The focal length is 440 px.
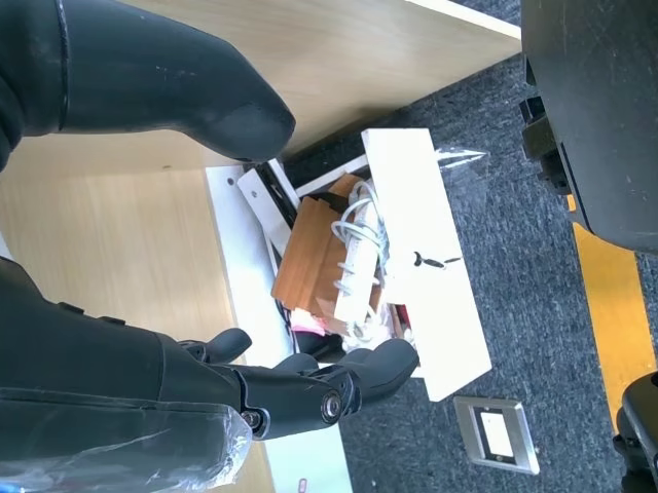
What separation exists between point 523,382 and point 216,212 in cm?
53.1

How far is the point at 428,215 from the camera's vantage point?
637mm

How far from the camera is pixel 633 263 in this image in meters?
0.549

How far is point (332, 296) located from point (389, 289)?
0.078 m

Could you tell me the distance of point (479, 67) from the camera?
58.0 centimetres

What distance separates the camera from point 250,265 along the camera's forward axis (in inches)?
29.32

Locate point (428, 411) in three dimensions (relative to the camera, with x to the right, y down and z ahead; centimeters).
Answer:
(16.9, 28.5, 77.3)

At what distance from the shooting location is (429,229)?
637 millimetres

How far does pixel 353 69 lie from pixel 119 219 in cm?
38.2

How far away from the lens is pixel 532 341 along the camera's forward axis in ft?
2.101

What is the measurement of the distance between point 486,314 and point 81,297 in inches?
22.84

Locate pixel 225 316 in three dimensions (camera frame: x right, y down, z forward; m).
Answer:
(-0.169, 0.115, 0.712)

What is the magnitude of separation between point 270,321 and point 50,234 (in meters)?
0.367

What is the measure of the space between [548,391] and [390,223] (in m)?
0.329

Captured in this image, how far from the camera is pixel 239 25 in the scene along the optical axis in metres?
0.348

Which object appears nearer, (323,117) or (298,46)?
(298,46)

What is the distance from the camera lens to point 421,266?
2.037 ft

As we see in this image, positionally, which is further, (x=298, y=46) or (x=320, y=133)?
(x=320, y=133)

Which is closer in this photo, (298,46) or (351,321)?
(298,46)

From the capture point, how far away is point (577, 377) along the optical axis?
0.611m

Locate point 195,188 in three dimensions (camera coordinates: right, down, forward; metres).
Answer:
(-0.211, -0.092, 0.689)
